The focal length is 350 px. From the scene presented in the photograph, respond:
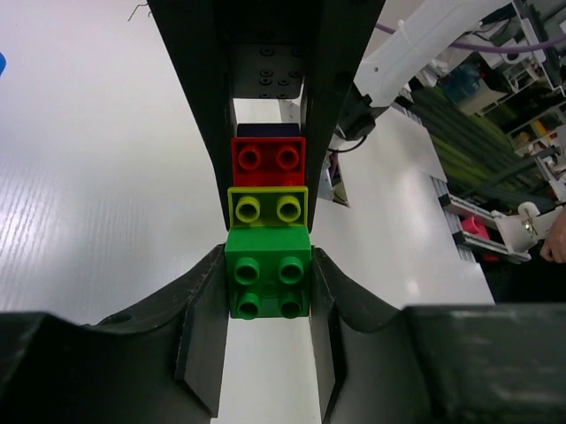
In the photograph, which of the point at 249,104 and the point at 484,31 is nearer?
the point at 249,104

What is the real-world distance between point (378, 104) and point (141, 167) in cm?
32.9

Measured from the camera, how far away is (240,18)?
0.141m

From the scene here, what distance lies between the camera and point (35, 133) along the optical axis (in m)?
0.344

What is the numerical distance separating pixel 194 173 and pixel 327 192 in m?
0.246

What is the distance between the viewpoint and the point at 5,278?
0.279 m

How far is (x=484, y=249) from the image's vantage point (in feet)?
2.975

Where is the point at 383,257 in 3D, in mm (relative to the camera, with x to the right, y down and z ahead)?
(175, 81, 624)

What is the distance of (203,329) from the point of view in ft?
0.306

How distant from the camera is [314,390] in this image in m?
0.413

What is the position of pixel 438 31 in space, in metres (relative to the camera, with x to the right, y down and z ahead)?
(0.180, -0.215, 0.406)

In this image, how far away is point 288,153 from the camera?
0.509 feet

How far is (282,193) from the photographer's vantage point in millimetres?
144

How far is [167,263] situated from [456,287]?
63.6 centimetres

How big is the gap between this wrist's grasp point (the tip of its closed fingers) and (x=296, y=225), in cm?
1.8

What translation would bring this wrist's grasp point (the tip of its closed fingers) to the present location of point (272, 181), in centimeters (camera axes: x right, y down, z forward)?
(0.1, -3.2, 0.5)

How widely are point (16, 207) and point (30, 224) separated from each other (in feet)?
0.065

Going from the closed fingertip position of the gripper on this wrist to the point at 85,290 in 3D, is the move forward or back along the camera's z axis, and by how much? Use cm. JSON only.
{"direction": "forward", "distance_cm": 16.1}

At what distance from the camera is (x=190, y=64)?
0.434 feet

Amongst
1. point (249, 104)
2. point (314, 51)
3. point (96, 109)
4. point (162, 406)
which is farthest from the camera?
point (249, 104)

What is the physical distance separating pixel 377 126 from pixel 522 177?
9.618ft

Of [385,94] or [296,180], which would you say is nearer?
[296,180]

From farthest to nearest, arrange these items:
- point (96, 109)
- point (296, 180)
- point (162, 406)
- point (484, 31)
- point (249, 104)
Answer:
point (484, 31)
point (249, 104)
point (96, 109)
point (296, 180)
point (162, 406)

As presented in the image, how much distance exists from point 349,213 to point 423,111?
11.526ft

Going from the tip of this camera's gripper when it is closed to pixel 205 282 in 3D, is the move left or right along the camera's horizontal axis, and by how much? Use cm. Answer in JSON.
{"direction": "left", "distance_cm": 1.7}

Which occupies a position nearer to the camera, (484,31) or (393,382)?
(393,382)

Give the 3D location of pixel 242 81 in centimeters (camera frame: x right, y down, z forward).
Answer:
(-2.3, -7.0, 18.4)
